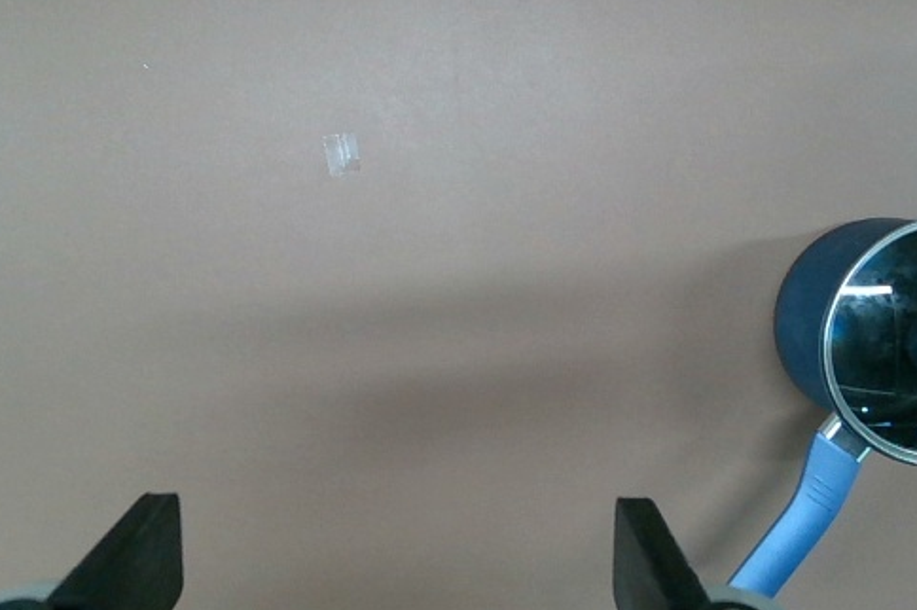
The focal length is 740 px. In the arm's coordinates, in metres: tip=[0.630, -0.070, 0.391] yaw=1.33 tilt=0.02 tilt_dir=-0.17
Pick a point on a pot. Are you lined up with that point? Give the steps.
Pot: at (897, 340)
Spot straight below the gripper: (433, 259)
Gap right in the image ~ 0.308 m
Gap up in the image ~ -0.049 m
Image right, in the arm's axes = (cos(yaw), sin(yaw)) = (cos(1.33), sin(1.33)) = (0.238, 0.971)
Image up, in the arm's axes = (-sin(yaw), cos(yaw)) = (-0.971, 0.238)
Move = gap right * image right + gap up * image up = 0.308 * (0.238, 0.971) + (-0.049) * (-0.971, 0.238) = (0.121, 0.287) m
New position = tip + move = (0.630, -0.070) + (0.121, 0.287) = (0.751, 0.217) m
Distance to move = sqrt(0.121**2 + 0.287**2) = 0.311 m
Lined up (within 0.02 m)? 0.311 >= 0.02, so no
